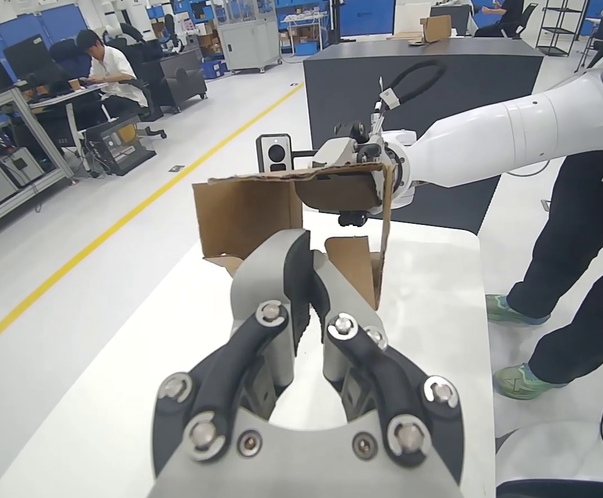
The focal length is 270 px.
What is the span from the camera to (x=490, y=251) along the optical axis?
138.5 cm

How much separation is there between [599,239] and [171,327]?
3.387 feet

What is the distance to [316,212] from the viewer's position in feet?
2.147

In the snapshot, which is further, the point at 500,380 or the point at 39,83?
the point at 39,83

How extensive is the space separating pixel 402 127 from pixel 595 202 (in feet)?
1.956

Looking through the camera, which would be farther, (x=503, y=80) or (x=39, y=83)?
(x=39, y=83)

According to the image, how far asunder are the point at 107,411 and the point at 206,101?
4.841 meters

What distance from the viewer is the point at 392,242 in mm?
548

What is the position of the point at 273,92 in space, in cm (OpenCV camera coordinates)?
(-42.4, -238.8, 413.4)

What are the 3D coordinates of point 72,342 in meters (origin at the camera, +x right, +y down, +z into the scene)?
(-1.103, 0.449, 1.252)

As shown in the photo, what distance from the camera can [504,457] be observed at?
1.789 ft

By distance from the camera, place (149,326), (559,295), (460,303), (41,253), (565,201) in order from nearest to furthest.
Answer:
1. (460,303)
2. (149,326)
3. (565,201)
4. (559,295)
5. (41,253)

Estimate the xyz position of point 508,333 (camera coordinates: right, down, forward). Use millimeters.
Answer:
(854, 350, 1060)

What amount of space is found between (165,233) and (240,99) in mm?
3125

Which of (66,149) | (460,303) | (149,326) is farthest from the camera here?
(66,149)

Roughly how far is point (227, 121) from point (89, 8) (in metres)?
5.023

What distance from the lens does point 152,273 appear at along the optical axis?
153.6 cm

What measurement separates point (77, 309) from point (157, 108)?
3468 millimetres

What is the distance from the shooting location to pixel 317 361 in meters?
0.396

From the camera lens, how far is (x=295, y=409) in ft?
1.156

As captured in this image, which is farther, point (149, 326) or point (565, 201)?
point (565, 201)

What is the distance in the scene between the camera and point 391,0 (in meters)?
5.877

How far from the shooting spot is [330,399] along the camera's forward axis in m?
0.355
